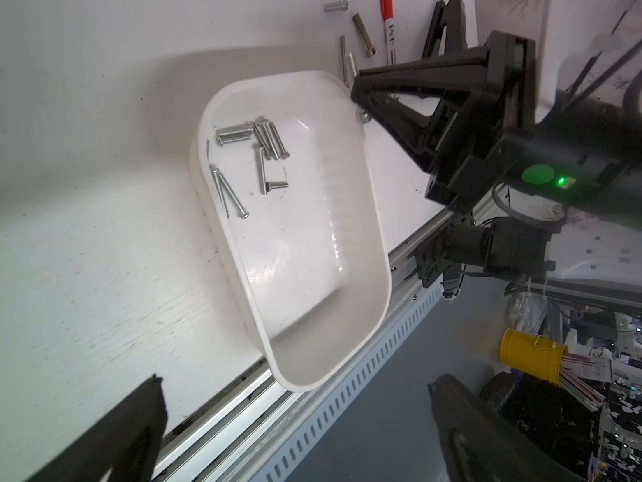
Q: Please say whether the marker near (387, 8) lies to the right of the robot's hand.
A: yes
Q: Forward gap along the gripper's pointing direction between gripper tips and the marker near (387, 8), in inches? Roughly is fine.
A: ~15 in
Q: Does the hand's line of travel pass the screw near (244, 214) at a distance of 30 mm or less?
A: no
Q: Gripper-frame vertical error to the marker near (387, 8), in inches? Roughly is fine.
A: up 7 in
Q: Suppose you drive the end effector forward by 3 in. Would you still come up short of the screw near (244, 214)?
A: yes
